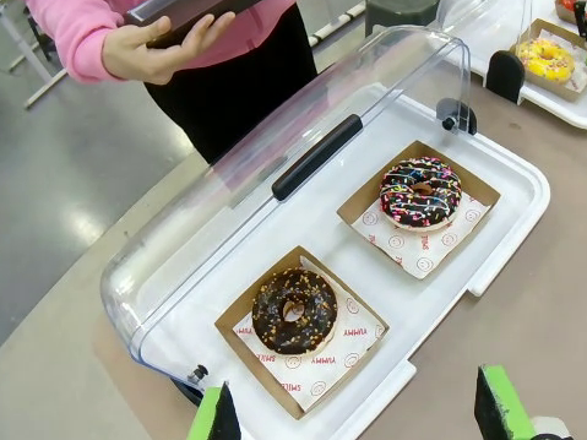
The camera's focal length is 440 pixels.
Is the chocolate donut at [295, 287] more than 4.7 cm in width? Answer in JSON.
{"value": true}
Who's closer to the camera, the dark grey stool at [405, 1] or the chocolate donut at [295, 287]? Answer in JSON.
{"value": "chocolate donut"}
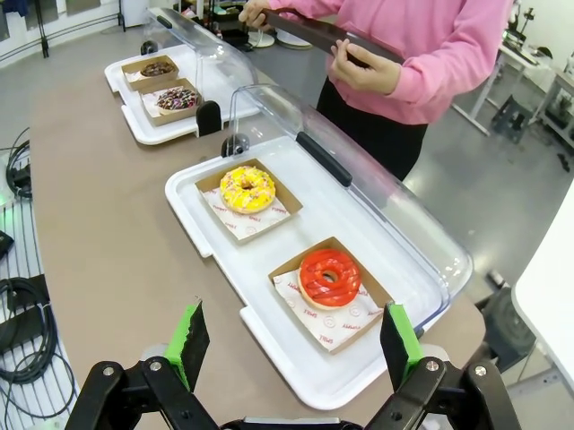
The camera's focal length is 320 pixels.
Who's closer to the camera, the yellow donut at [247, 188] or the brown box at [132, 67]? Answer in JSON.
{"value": "yellow donut"}
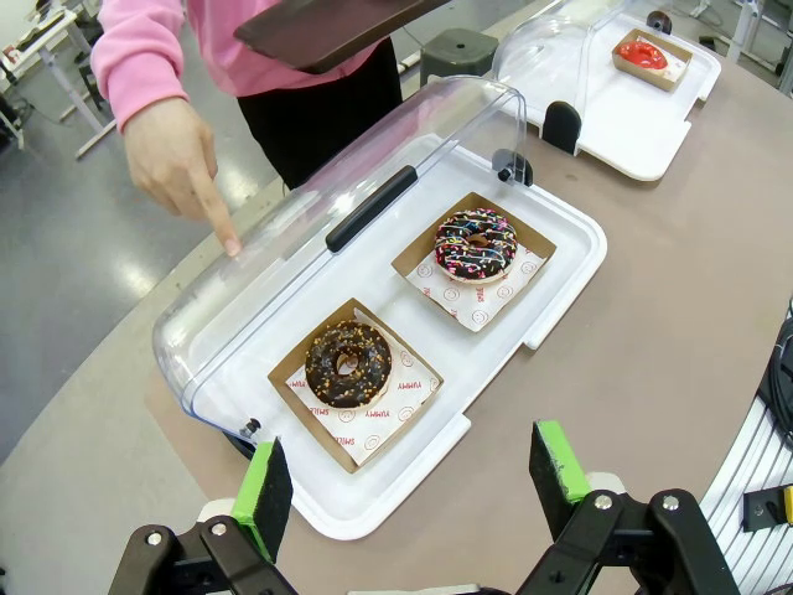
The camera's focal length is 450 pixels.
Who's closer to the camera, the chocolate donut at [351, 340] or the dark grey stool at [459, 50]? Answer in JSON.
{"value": "chocolate donut"}
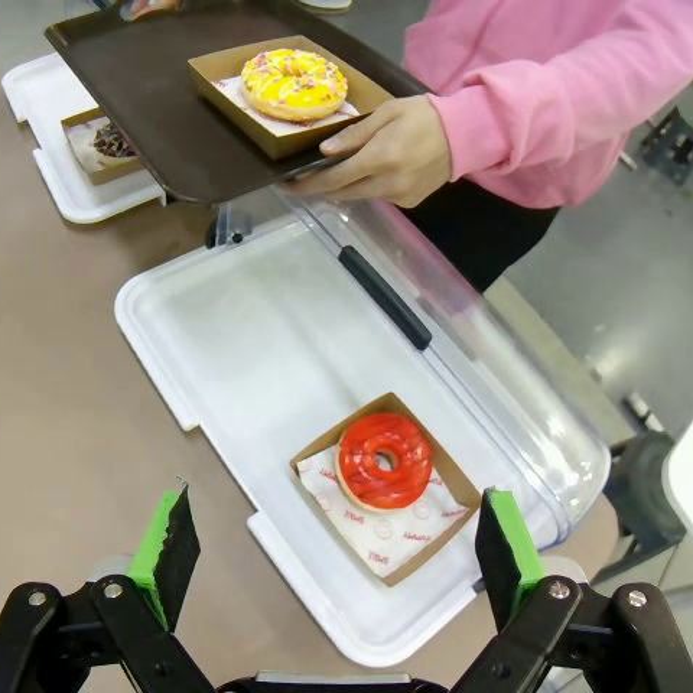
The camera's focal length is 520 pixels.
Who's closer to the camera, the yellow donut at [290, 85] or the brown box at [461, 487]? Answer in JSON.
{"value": "yellow donut"}
